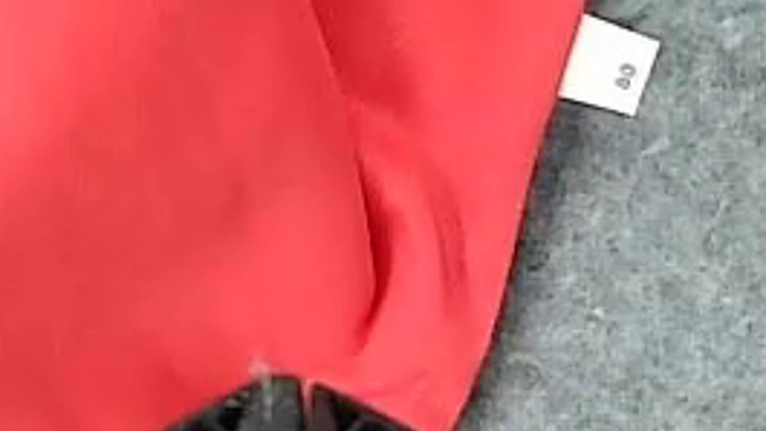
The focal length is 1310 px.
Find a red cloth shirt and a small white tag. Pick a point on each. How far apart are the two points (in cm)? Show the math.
Red cloth shirt: at (18, 13), depth ~ 17.7 cm
Small white tag: at (608, 65), depth ~ 23.5 cm
Gap across the image ~ 9.1 cm
Depth gap = 23.5 - 17.7 = 5.8 cm
Total distance = sqrt(gap across the image**2 + depth gap**2) = sqrt(9.1**2 + 5.8**2) = 10.8 cm
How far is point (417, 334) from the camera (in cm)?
23.6
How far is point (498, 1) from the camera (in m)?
0.226
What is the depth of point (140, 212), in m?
0.196
